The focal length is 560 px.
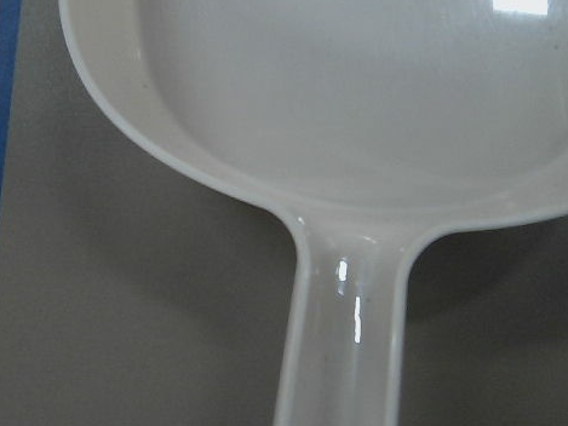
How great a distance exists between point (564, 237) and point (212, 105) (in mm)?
145

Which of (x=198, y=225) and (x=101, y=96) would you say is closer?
(x=101, y=96)

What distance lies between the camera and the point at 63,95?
0.232 meters

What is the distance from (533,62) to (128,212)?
0.169 metres

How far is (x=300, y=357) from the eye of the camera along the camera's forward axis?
0.504 feet

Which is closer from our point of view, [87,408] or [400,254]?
[400,254]

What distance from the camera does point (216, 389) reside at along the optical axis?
21.6 centimetres

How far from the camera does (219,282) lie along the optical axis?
220 mm

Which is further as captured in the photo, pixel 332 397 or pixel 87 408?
pixel 87 408

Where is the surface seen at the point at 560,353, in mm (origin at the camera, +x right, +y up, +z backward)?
(103, -53, -211)

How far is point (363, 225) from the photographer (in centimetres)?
17.5

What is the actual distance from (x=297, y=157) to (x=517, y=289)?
0.320 ft

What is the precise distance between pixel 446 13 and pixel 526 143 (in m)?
0.060

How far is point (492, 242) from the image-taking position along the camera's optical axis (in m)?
0.217

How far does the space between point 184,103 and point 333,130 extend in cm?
6.1

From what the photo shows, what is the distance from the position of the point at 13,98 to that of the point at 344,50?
0.452 feet

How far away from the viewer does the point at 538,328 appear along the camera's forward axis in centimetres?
21.3

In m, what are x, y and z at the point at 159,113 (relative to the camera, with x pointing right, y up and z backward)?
(-0.049, 0.039, -0.222)

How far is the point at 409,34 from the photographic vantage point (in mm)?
227

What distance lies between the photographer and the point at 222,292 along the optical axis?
0.220 m

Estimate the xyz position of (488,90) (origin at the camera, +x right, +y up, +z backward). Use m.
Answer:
(0.079, 0.048, -0.222)
